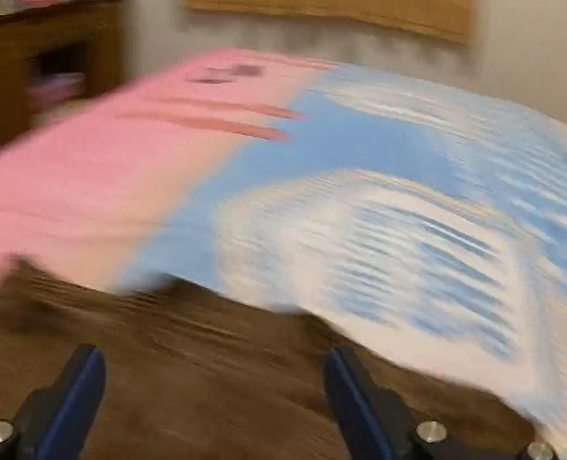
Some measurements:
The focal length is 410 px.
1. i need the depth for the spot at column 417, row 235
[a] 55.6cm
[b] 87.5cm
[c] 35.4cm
c
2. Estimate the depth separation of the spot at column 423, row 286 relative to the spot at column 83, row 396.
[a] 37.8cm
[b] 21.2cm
b
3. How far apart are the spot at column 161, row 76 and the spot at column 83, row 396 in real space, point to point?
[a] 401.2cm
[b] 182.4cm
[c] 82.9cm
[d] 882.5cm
c
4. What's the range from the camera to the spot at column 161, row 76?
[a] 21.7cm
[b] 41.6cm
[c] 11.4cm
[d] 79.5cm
d
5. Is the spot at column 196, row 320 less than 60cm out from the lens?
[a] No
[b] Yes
b
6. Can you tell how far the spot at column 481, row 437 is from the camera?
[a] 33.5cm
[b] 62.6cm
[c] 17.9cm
c
